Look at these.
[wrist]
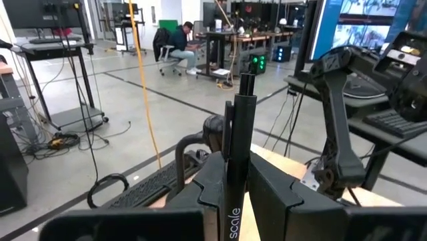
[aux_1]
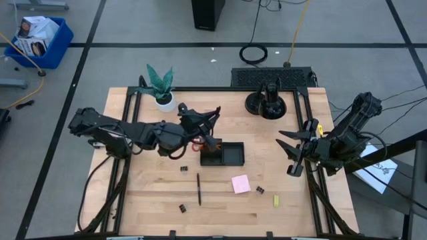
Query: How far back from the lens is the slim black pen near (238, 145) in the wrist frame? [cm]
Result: Maybe 10 centimeters.
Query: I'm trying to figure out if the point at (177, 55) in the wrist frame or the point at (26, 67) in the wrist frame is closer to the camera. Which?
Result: The point at (26, 67) in the wrist frame, I think.
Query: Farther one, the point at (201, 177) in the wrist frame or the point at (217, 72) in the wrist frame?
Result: The point at (217, 72) in the wrist frame is more distant.
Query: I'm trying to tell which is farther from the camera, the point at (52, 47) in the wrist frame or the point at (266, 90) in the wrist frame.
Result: My answer is the point at (266, 90) in the wrist frame.
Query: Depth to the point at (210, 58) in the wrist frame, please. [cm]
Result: 457 centimeters or so.
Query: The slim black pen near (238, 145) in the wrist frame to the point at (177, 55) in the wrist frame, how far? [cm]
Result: About 473 centimeters, straight-line.
